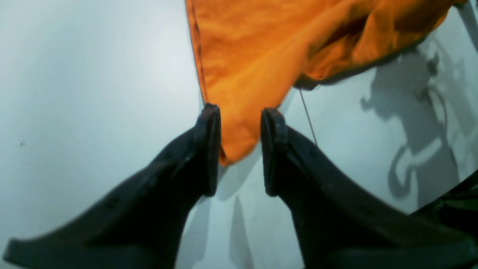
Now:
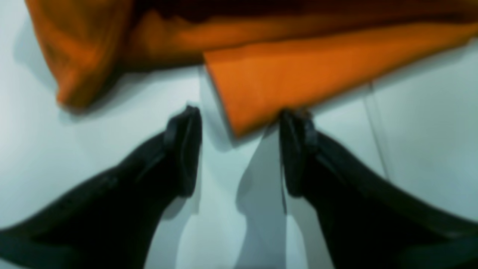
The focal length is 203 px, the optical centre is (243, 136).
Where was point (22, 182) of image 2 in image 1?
[52, 74]
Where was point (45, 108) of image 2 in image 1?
[72, 25]
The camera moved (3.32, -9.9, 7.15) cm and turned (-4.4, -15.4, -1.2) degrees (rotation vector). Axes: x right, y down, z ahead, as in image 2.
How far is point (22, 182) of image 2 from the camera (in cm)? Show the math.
Same point in image 1: (52, 74)
Lens distortion: too large to triangulate
Depth by eye ≈ 12.8 cm
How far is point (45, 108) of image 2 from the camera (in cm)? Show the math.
Same point in image 1: (72, 25)
Lens distortion: small
Corrected for the turn = (72, 25) rotated by (4.4, 15.4, 1.2) degrees = (147, 21)
Disparity in x = 147 - 45 = 102 px
Pixels from centre = 147 - 243 = -96 px
Depth = (focal length · move right - pixels from centre · move ahead) / disparity = (203 · 3.32 - (-96) · 7.15) / 102 = (673.96 - (-686.4)) / 102 = 1360.36 / 102 = 13.3 cm
